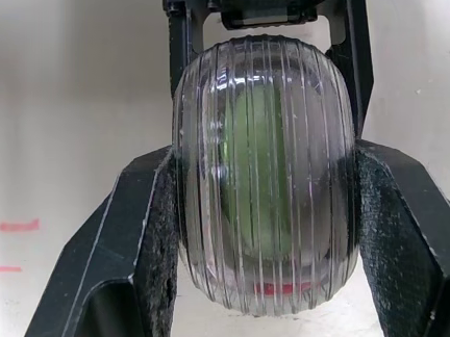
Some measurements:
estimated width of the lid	3.8 centimeters
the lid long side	6.3 centimeters
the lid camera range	8.2 centimeters
